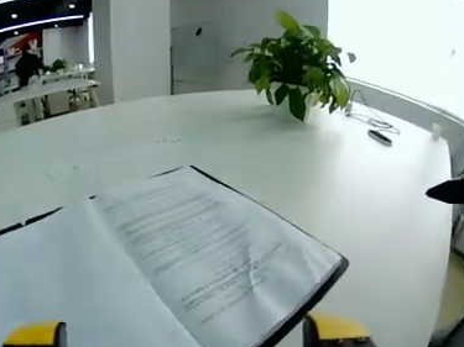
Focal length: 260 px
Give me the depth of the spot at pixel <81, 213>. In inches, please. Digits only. 11.9
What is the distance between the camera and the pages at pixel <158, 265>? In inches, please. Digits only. 9.4
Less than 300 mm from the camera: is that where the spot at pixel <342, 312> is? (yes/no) Yes.
